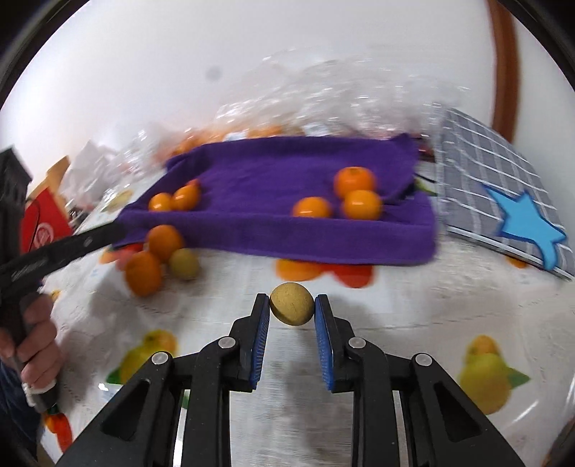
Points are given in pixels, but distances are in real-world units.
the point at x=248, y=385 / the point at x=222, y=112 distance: 493 millimeters
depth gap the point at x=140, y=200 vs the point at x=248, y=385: 171 millimeters
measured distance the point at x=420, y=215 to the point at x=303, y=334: 139 millimeters
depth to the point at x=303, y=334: 141 millimeters
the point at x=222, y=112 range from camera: 400 millimeters
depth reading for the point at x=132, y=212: 213 millimeters
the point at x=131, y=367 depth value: 120 millimeters
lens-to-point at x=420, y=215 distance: 170 millimeters
